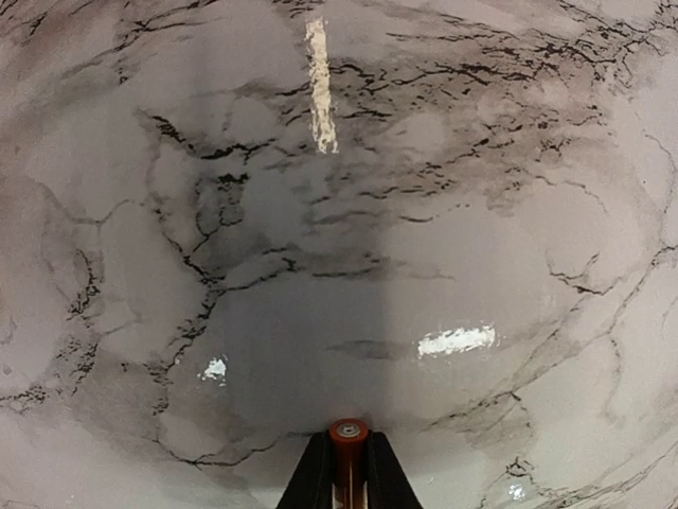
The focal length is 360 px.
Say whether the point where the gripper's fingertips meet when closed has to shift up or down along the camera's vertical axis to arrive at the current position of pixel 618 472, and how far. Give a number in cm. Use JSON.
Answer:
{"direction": "down", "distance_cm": 4.7}

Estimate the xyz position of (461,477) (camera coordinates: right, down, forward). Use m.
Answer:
(0.039, 0.073, 0.102)

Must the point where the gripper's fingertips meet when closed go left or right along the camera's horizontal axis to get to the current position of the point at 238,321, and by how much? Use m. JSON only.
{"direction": "left", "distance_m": 0.027}

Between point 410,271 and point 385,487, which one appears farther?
point 410,271

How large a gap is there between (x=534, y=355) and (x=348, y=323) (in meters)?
0.06

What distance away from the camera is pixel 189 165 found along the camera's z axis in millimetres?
76

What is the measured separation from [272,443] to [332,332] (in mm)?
40

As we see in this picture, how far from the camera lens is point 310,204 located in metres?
0.08

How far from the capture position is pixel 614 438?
0.11 metres

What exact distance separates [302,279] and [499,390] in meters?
0.07

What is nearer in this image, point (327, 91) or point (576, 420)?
point (327, 91)

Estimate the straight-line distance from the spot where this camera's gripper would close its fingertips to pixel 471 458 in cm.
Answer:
4.3

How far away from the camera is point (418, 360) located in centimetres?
9.1

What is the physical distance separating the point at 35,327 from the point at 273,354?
78mm

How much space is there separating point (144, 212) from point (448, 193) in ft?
0.24

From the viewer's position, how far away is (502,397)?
0.10 meters

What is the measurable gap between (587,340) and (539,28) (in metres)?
0.10

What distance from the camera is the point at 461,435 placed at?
0.10m

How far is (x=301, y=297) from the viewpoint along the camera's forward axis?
85mm

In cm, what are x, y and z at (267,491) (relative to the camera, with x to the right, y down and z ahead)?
(-2.5, 7.4, 9.7)

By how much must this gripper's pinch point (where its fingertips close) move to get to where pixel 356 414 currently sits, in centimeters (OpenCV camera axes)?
(0.2, -1.1, 0.0)

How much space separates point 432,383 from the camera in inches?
3.66

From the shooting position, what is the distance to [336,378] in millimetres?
90

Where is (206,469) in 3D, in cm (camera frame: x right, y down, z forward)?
(-4.4, 6.5, 9.4)
